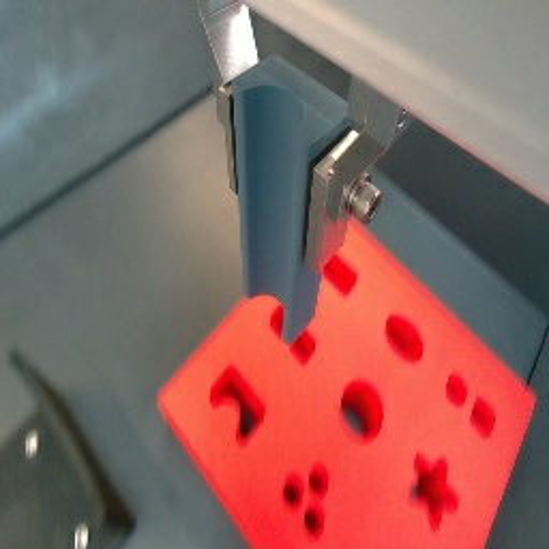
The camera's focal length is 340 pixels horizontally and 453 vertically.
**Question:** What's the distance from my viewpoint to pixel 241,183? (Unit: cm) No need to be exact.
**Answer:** About 15 cm

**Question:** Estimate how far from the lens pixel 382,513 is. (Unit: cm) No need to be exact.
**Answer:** About 24 cm

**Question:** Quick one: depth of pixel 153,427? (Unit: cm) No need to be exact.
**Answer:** About 30 cm

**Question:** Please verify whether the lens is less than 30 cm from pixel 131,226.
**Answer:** No

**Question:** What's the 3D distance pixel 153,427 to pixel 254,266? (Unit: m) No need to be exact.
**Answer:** About 0.19 m

